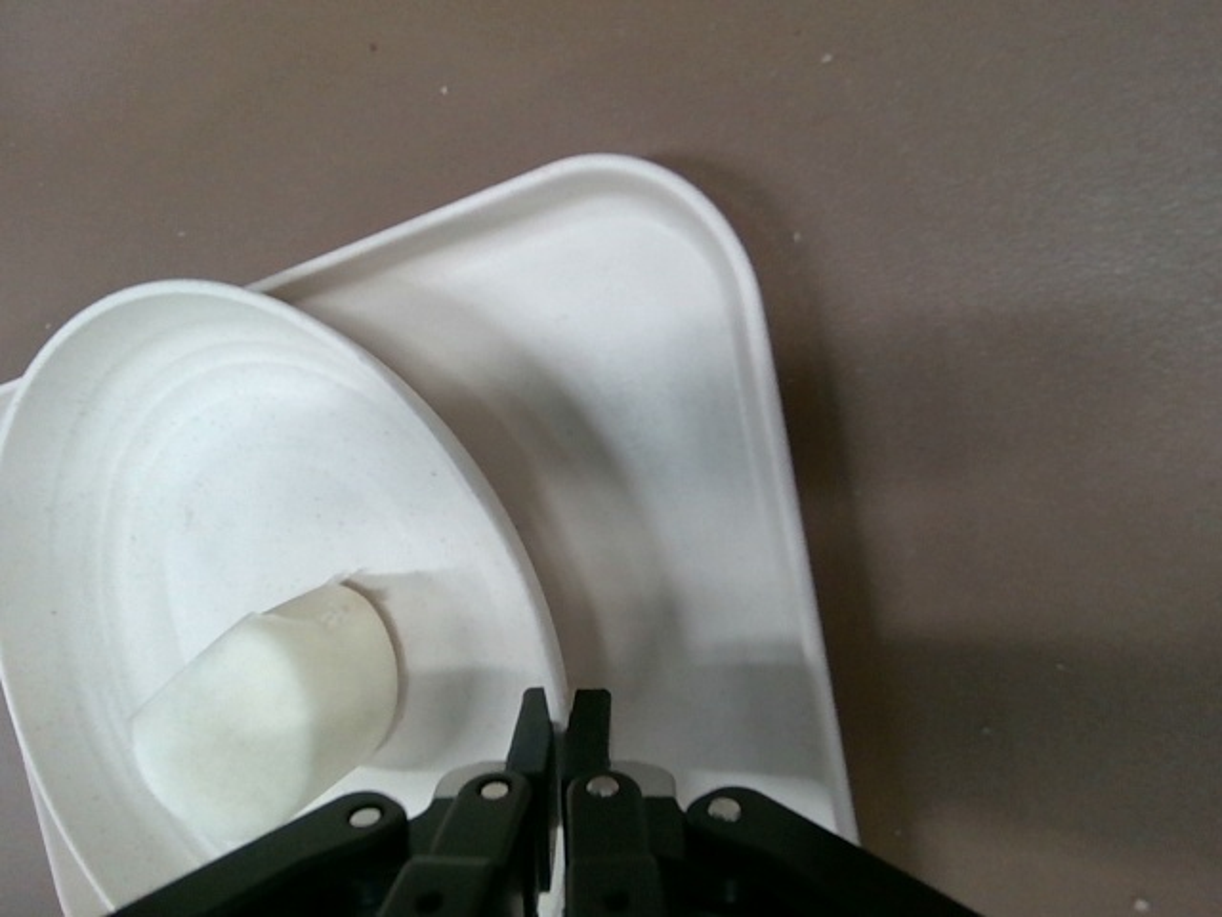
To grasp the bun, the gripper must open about 0.041m.
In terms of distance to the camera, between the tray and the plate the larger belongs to the plate.
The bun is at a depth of 0.159m.
